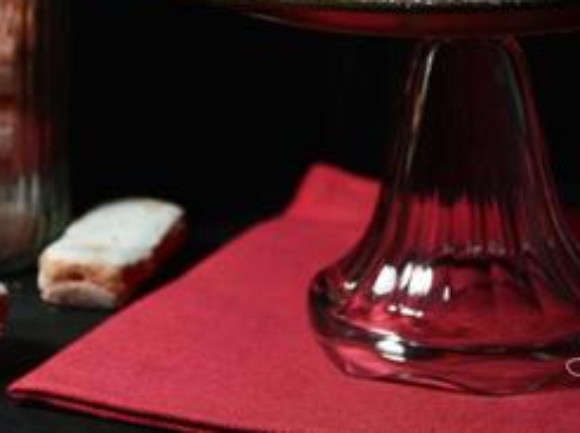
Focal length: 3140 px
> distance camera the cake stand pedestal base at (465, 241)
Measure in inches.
42.8 inches
